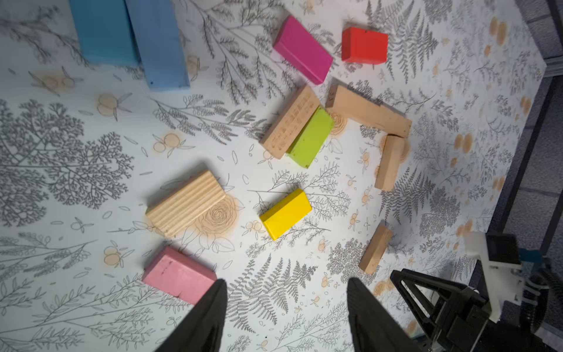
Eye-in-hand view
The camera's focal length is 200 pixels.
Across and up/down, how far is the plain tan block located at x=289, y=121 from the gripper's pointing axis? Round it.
1 centimeter right; 4 centimeters up.
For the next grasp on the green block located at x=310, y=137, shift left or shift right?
Right.
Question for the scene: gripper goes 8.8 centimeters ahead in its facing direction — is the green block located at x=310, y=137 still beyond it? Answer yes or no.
Yes
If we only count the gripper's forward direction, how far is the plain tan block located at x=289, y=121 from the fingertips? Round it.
14 centimeters forward.
